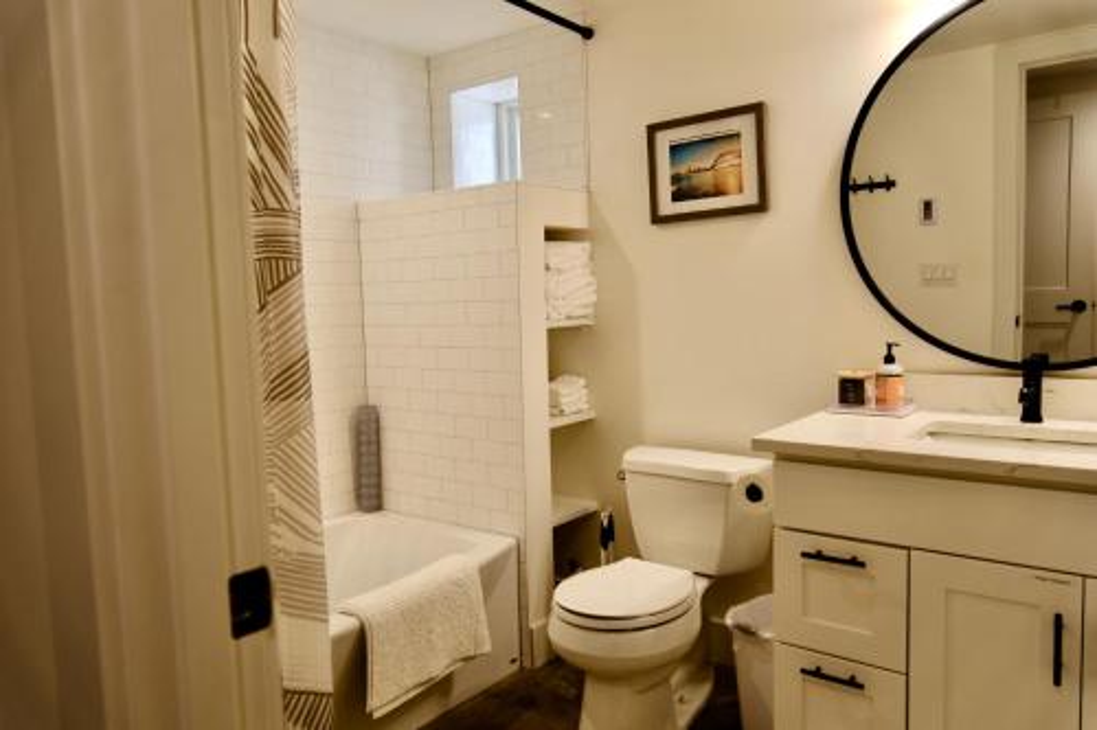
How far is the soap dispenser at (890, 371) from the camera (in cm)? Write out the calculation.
Edge pixels: (890, 341), (890, 410)
True size ≈ 18.8 cm
Size in the image = 410 - 341 = 69 px
Focal length ≈ 810 px
Depth = focal length · true size / size in the image = 810 · 18.8 / 69 = 220.7 cm
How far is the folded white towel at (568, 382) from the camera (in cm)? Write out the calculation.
Edge pixels: (549, 381), (586, 380)
True size ≈ 13.4 cm
Size in the image = √((586 - 549)² + (381 - 380)²) = 37 px
Depth = focal length · true size / size in the image = 810 · 13.4 / 37 = 293.4 cm
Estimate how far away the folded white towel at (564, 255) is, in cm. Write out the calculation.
Edge pixels: (544, 255), (591, 255)
True size ≈ 16.3 cm
Size in the image = 591 - 544 = 47 px
Depth = focal length · true size / size in the image = 810 · 16.3 / 47 = 280.9 cm
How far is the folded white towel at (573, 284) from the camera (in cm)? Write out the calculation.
Edge pixels: (544, 282), (597, 285)
True size ≈ 18.3 cm
Size in the image = √((597 - 544)² + (285 - 282)²) = 53 px
Depth = focal length · true size / size in the image = 810 · 18.3 / 53 = 279.7 cm
